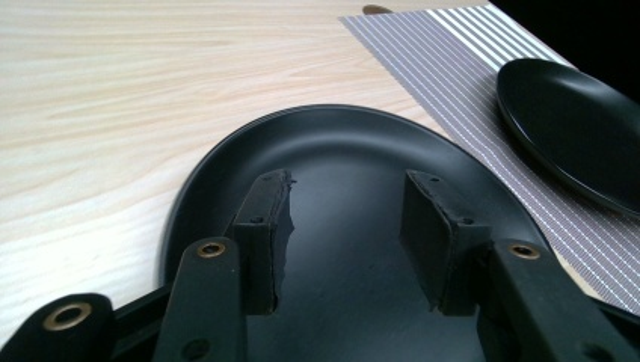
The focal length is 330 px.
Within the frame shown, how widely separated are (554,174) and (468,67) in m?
0.177

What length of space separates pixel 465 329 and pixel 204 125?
0.706ft

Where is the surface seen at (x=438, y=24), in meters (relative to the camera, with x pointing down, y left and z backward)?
(-0.216, -0.167, -0.451)

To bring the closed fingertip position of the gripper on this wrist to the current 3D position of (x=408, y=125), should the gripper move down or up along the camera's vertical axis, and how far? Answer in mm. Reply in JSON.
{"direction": "up", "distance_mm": 45}

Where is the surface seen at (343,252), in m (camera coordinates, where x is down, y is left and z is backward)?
(0.043, -0.015, -0.196)

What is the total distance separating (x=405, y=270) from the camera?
0.198 m

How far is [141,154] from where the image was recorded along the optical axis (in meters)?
0.211

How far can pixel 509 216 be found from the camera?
21.7 cm

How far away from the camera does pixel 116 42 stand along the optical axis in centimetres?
27.0

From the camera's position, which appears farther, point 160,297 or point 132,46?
point 132,46

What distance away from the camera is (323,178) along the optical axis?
21.5 cm

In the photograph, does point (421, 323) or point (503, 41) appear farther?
point (503, 41)

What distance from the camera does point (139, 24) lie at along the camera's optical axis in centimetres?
29.2

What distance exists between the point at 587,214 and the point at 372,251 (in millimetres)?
222

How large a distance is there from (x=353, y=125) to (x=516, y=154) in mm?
188

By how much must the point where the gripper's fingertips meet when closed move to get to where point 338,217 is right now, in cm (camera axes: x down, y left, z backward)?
(1.7, -0.2, -9.5)

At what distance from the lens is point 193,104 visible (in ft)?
0.817

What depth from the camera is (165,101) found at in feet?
0.800

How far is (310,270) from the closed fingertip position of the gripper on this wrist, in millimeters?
85

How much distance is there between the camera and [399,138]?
9.19 inches

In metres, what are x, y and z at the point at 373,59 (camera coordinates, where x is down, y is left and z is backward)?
(-0.131, -0.060, -0.355)

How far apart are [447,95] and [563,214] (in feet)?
0.513

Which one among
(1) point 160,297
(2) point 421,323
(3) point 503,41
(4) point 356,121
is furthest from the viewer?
(3) point 503,41

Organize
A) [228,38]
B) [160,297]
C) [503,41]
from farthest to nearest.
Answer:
[503,41]
[228,38]
[160,297]

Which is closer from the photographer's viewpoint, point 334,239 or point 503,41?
point 334,239

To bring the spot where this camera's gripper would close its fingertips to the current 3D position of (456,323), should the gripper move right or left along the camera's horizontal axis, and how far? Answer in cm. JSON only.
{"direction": "right", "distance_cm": 6.8}

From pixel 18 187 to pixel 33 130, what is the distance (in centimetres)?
4.4
